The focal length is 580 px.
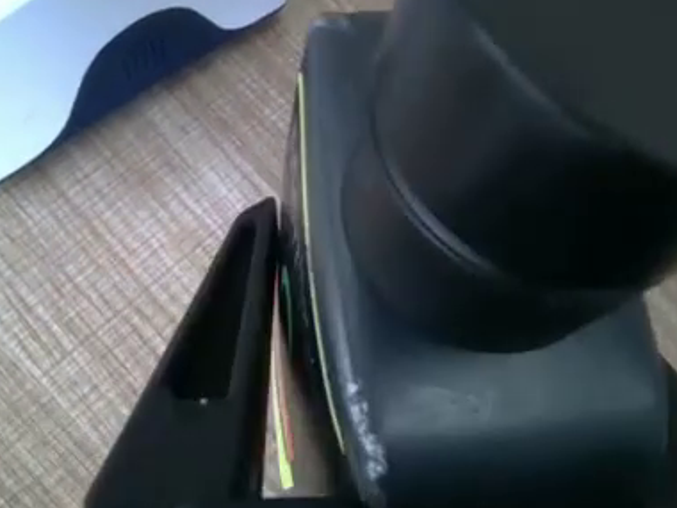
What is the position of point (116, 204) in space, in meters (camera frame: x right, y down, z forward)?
(-0.061, -0.014, 0.160)

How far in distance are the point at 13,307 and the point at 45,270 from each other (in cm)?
1.2

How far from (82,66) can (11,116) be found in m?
0.019

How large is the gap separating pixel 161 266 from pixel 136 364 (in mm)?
27

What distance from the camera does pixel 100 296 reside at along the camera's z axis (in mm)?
153

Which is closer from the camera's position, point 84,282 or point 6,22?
point 6,22

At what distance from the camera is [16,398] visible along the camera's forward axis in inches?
5.60

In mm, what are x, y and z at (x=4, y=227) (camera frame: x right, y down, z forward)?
(-88, -7, 152)

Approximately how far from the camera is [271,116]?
17.6 centimetres

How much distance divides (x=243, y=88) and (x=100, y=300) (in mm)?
75

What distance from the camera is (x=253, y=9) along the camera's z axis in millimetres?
166

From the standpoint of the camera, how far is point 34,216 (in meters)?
0.154

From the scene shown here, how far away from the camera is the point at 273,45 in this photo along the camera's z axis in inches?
7.19

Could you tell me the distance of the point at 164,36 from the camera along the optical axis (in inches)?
5.77

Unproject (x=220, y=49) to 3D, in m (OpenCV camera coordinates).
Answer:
(-0.036, -0.063, 0.178)

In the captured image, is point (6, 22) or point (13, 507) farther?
point (13, 507)

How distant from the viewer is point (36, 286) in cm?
15.0

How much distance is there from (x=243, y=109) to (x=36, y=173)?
0.061 metres

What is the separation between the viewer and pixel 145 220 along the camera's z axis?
0.160 metres
